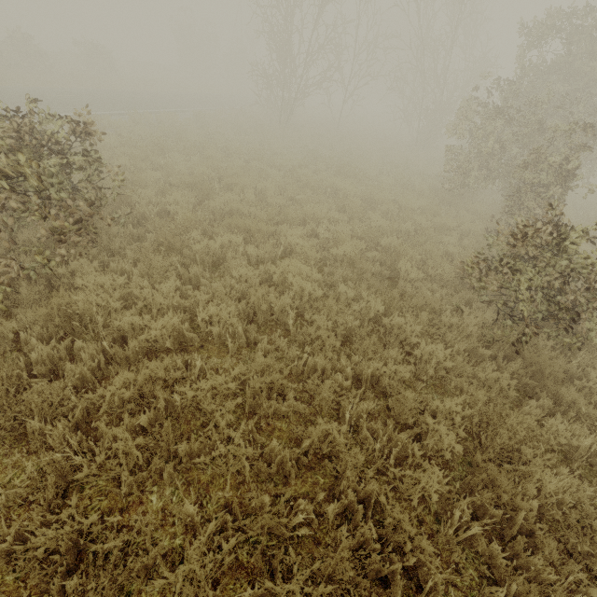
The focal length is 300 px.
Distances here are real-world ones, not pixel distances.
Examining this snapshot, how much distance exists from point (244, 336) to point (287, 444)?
5.60ft

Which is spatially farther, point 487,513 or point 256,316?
point 256,316

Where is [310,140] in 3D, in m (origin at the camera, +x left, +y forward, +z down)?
(-0.65, 16.72, -8.86)

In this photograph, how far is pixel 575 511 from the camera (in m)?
2.99

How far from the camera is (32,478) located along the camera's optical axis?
2625mm

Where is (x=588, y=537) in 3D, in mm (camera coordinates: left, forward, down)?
(-2721, 2805, 2248)

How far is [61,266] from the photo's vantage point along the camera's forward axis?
4645 millimetres

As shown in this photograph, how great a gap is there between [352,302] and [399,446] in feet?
8.48

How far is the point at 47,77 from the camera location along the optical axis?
1997 cm

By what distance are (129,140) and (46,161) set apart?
22.9 feet

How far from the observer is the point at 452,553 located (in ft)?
9.01

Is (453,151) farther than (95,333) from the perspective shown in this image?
Yes

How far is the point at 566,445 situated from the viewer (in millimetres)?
3812

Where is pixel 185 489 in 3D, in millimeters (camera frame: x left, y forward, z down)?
(1085, 2857, 1826)

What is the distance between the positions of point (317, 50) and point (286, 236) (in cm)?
1692

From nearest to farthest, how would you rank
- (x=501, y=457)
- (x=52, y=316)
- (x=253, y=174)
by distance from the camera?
1. (x=501, y=457)
2. (x=52, y=316)
3. (x=253, y=174)

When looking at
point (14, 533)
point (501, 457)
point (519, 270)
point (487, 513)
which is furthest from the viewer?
point (519, 270)

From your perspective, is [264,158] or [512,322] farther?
[264,158]

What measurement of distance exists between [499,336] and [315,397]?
10.8ft

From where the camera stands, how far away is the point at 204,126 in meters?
16.0

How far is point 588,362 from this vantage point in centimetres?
485

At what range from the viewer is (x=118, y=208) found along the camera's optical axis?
24.0 feet

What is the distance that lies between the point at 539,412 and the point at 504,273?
2.13 m
